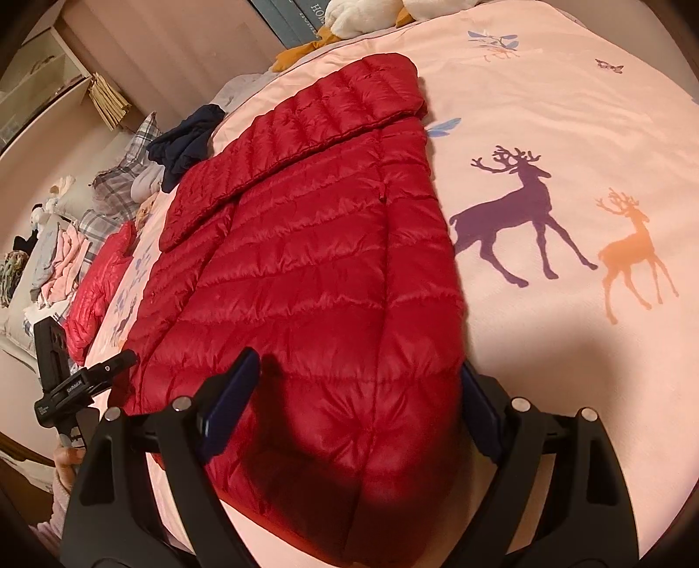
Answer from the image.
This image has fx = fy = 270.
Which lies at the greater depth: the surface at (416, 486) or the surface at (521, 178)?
the surface at (521, 178)
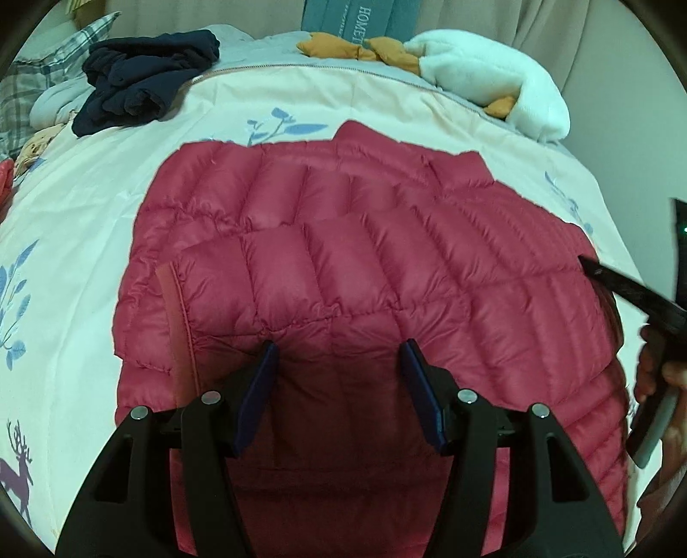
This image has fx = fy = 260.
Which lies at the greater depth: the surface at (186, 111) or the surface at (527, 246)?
the surface at (186, 111)
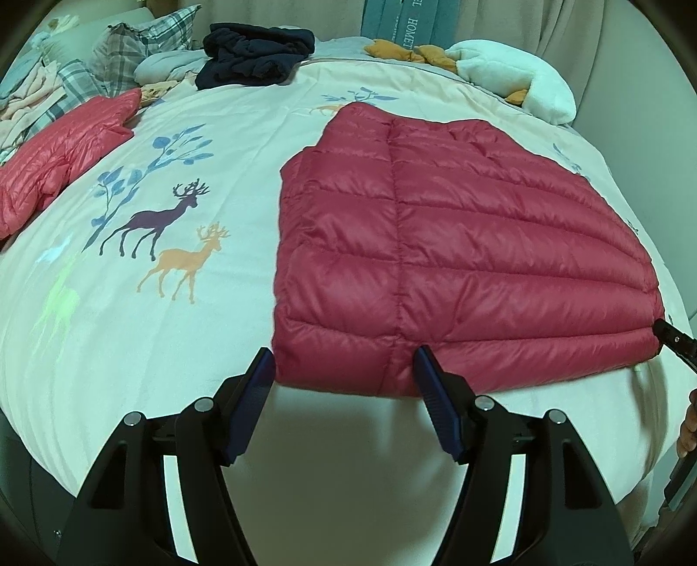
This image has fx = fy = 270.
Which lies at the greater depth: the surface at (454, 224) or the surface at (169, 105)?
the surface at (169, 105)
